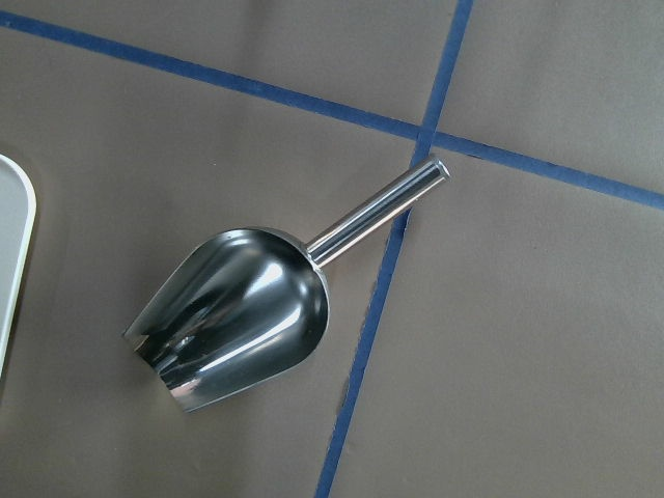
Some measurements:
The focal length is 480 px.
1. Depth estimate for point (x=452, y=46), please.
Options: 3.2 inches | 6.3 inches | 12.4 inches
12.4 inches
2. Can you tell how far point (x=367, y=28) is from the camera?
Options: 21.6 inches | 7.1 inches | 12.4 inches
12.4 inches
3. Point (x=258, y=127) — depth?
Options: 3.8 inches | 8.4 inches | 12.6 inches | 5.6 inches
12.6 inches
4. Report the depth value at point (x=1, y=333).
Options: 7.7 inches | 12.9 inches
12.9 inches
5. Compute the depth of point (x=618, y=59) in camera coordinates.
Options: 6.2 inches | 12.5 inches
12.5 inches
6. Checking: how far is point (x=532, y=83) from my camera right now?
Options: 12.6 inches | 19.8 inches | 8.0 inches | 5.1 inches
12.6 inches
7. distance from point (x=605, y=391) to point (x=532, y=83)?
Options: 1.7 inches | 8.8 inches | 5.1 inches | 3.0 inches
8.8 inches
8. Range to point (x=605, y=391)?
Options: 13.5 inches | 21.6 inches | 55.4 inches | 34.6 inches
13.5 inches
